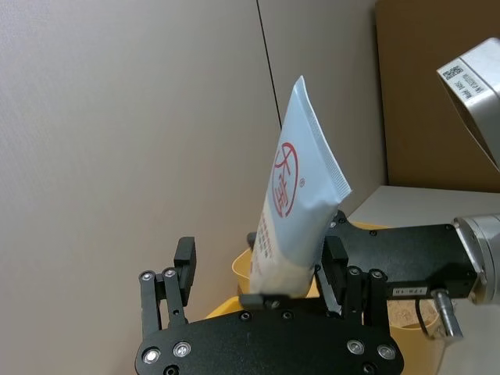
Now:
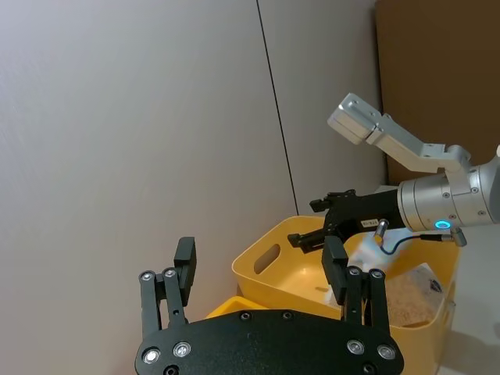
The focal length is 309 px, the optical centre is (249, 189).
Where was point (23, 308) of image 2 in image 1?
[21, 307]
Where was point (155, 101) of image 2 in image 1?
[154, 100]
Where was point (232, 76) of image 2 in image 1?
[232, 76]
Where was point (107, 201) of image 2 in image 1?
[106, 200]
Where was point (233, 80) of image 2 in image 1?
[233, 80]
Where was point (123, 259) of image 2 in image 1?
[123, 259]
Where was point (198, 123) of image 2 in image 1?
[197, 122]
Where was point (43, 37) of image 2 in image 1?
[42, 35]
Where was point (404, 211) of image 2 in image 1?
moved
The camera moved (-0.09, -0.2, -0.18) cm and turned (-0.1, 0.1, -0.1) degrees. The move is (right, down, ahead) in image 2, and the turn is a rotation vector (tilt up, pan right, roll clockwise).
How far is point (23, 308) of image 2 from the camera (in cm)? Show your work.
Match in image 1: (21, 307)
Lens distortion: small
Corrected for the turn = (21, 307) rotated by (0.1, -0.1, 0.1) degrees = (20, 306)
Shift in x = 20 - 23 = -3 px, too small to triangulate
Estimated depth ≈ 31.5 cm
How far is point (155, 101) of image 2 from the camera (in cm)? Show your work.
Match in image 1: (154, 100)
Lens distortion: small
Corrected for the turn = (154, 100) rotated by (0.1, -0.1, 0.1) degrees = (154, 99)
Shift in y = 99 - 101 = -2 px, too small to triangulate
Estimated depth ≈ 39.9 cm
